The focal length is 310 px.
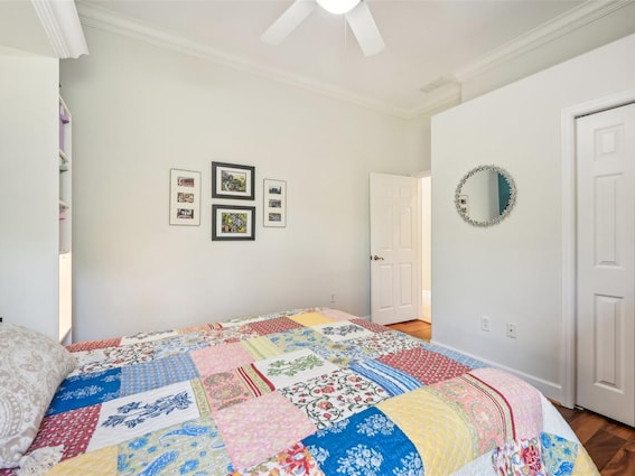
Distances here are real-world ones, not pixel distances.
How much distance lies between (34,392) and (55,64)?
1771mm

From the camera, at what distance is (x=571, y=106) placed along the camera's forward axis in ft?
6.75

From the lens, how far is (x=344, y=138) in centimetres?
368

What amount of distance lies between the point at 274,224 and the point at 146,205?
1.16m

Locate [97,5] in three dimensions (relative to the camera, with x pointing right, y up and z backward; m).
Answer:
(-1.60, 1.70, -2.32)

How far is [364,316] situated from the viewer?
3841mm

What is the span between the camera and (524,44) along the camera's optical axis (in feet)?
8.89

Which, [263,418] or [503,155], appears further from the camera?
[503,155]

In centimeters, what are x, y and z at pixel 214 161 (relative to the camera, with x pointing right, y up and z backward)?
(-93, 69, -287)

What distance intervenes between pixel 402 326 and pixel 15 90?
3.97 metres

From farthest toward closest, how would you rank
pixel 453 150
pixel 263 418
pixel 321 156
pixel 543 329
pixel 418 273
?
pixel 418 273 > pixel 321 156 > pixel 453 150 > pixel 543 329 > pixel 263 418

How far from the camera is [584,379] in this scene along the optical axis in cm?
203

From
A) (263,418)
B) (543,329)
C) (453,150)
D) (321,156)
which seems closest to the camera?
(263,418)

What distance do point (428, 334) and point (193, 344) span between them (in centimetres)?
287

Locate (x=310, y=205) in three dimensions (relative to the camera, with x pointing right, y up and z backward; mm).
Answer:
(-72, 356, -3447)

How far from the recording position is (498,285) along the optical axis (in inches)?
98.9

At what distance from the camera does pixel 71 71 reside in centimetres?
237

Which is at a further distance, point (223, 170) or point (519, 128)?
point (223, 170)

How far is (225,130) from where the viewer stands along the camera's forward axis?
2933 mm

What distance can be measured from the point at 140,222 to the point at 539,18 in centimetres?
357

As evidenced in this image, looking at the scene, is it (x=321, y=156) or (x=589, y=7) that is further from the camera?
(x=321, y=156)

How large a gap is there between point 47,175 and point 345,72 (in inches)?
105

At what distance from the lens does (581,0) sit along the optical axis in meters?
2.26
